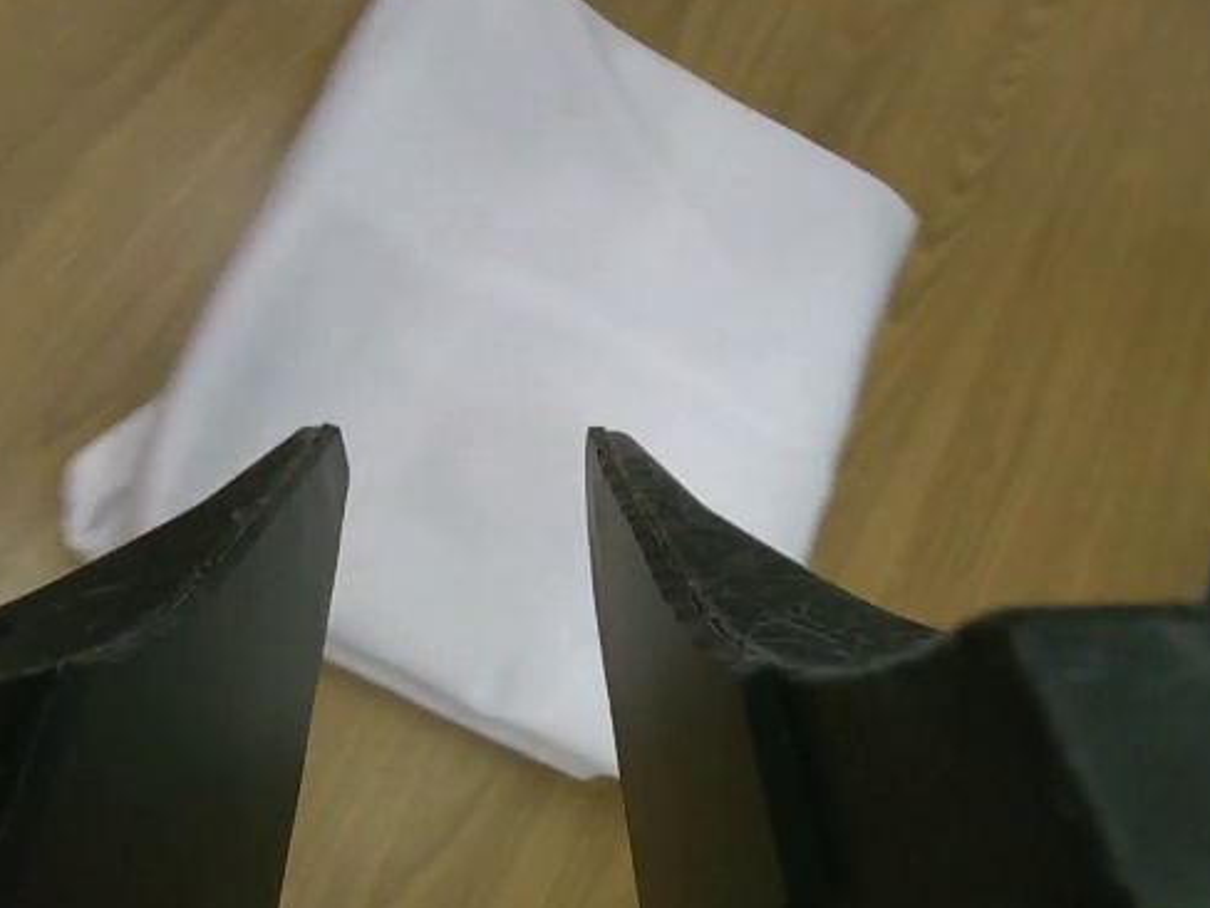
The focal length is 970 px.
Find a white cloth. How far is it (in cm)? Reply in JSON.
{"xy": [524, 239], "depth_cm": 29.3}
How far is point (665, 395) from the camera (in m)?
0.29
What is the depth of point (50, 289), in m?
0.26
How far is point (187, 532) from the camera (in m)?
0.10
